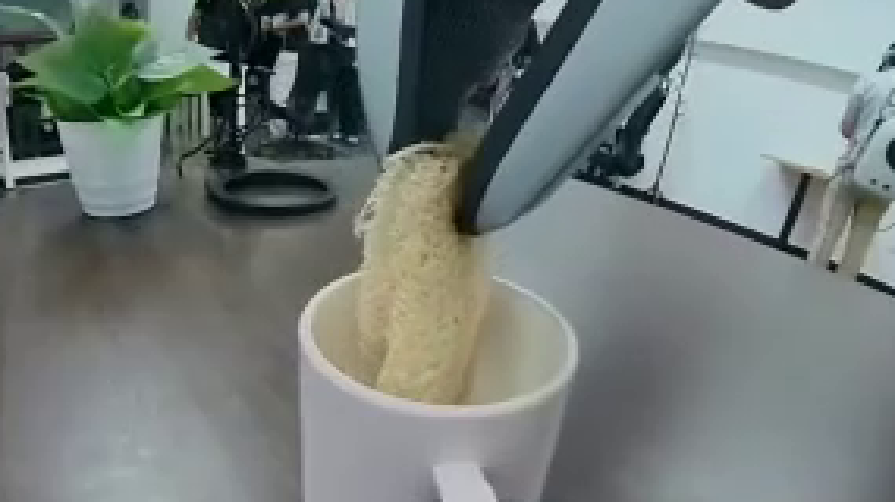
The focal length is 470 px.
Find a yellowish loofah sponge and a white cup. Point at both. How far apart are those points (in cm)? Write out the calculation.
Yellowish loofah sponge: at (419, 277), depth ~ 12.7 cm
White cup: at (384, 462), depth ~ 12.0 cm
Gap in the image plane ~ 5.0 cm
Depth gap = 12.7 - 12.0 = 0.7 cm
Distance = sqrt(gap in the image plane**2 + depth gap**2) = sqrt(5.0**2 + 0.7**2) = 5.0 cm
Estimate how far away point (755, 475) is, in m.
0.214
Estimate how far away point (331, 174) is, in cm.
65.1
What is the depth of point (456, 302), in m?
0.130
